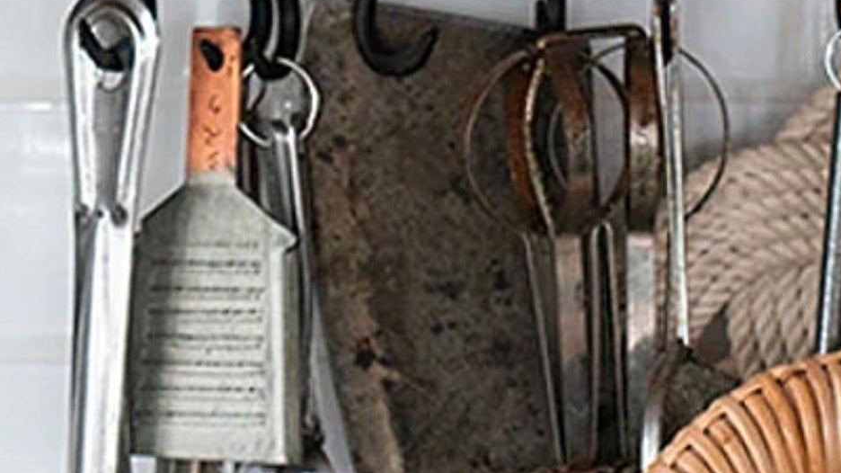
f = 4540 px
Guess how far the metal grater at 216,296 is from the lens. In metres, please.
1.41

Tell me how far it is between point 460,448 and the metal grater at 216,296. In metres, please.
0.11

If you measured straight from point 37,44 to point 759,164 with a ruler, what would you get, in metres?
0.24

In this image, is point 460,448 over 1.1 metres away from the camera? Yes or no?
yes

